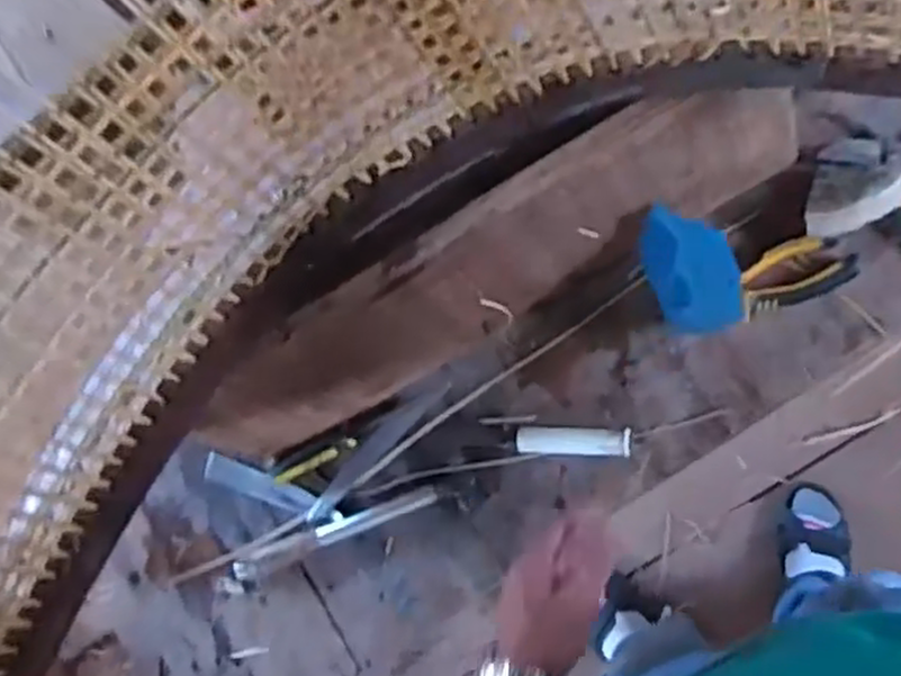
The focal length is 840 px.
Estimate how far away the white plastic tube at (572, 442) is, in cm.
71.5
